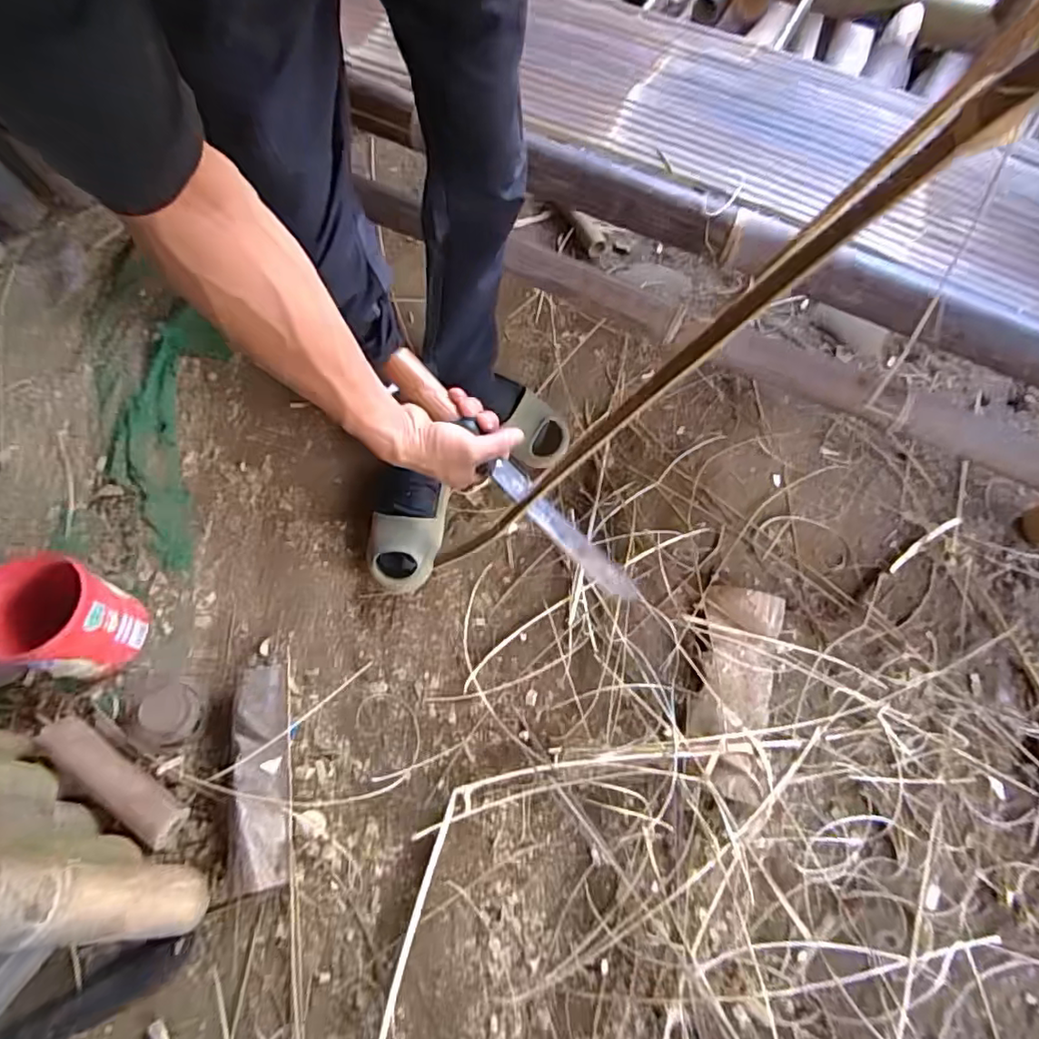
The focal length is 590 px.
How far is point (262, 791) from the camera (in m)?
0.771
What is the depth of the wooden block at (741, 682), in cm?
86.1
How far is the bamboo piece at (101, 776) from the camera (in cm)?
80.3
